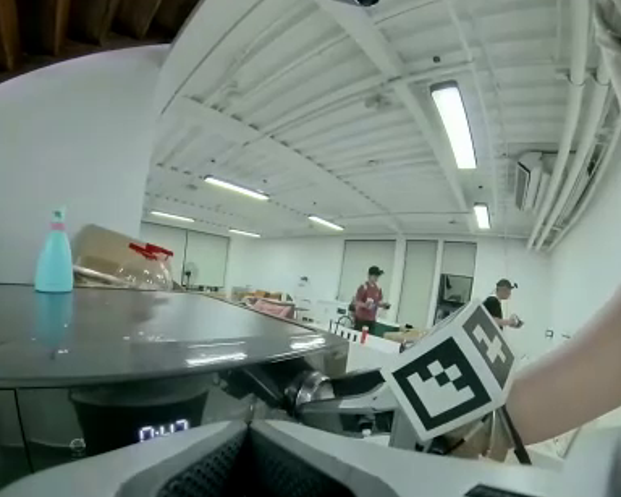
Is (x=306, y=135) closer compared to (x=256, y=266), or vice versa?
(x=306, y=135)

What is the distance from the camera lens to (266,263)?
5579mm

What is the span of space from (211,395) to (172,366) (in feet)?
0.138

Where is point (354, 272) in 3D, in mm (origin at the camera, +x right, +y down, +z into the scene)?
(930, 487, 5193)

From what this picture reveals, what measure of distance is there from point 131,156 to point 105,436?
194.2cm

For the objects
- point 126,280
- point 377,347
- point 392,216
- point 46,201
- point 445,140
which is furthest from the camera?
point 392,216

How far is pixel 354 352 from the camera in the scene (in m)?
2.965

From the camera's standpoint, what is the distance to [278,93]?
2.206 metres

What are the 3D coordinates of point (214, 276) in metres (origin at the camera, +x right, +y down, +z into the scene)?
(-2.284, 0.614, 5.526)

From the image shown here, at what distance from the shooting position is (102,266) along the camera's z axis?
0.988m

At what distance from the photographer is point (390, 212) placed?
16.602 feet

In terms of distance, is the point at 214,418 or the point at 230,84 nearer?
the point at 214,418

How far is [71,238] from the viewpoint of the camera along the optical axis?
3.356ft

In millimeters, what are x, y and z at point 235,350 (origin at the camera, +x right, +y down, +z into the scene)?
(-72, 101, 219)

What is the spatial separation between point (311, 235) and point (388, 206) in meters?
1.711

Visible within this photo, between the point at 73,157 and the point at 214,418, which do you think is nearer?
the point at 214,418

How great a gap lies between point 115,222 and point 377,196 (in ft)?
13.455

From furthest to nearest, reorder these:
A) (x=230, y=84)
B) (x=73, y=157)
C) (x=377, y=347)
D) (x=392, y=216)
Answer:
(x=392, y=216), (x=377, y=347), (x=230, y=84), (x=73, y=157)

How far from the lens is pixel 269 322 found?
39.5cm

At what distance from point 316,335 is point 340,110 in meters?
2.585

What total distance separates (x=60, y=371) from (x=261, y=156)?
11.958ft

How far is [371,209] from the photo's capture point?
4.875m

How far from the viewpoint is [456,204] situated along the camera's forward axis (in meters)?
4.128
